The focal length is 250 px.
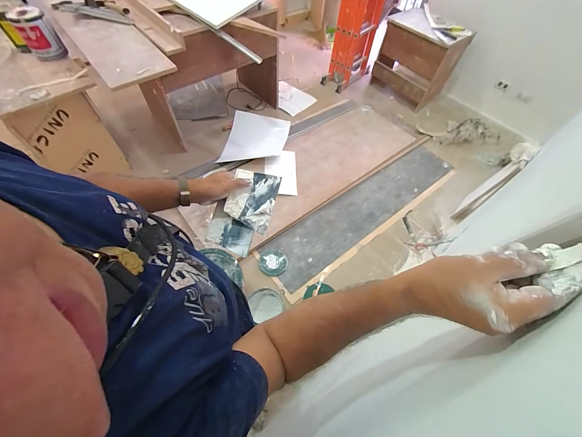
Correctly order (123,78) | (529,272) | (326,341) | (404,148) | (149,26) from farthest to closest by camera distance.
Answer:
(404,148) > (149,26) > (123,78) > (326,341) > (529,272)

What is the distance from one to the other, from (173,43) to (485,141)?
8.102ft

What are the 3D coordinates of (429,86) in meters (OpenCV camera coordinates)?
(1.204, -1.142, 2.203)

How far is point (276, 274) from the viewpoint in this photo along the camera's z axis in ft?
4.851

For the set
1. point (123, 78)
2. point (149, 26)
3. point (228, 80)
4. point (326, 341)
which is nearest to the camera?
point (326, 341)

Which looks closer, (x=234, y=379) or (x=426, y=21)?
(x=234, y=379)

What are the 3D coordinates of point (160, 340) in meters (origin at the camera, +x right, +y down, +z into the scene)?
(-0.101, 0.094, 0.197)

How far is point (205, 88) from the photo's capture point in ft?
7.711

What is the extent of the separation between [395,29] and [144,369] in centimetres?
274.6

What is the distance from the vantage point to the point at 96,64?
113.5cm

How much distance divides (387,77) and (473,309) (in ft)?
9.076

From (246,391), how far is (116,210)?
0.732 ft

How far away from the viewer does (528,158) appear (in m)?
1.348

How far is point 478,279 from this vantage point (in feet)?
0.681

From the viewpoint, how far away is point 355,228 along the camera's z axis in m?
1.686

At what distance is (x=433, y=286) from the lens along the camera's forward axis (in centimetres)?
22.7

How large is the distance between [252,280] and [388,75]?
229.6 centimetres

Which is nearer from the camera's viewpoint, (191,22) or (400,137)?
(191,22)

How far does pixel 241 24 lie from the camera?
148.1 centimetres

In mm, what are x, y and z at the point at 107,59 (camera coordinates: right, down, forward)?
(-857, -741, 1185)

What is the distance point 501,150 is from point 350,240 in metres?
1.634

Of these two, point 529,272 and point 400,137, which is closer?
point 529,272

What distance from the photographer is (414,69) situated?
7.309ft
